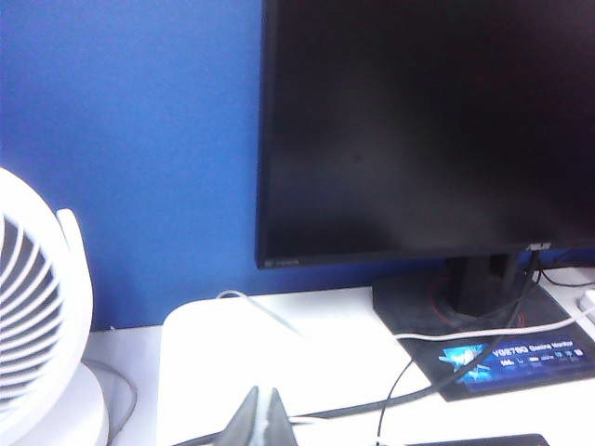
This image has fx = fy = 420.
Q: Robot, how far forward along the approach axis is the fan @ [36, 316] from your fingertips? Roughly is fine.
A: 6 in ahead.
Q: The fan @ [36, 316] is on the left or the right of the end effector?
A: From what I can see, left.
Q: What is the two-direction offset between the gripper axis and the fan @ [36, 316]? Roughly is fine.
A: Shift 7 in to the left and 4 in down.
